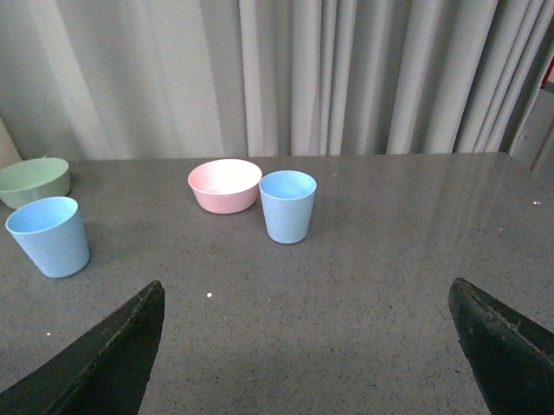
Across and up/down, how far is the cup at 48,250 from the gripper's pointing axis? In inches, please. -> 10.9 in left; 6.7 in down.
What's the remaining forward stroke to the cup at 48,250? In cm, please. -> 24.6 cm.
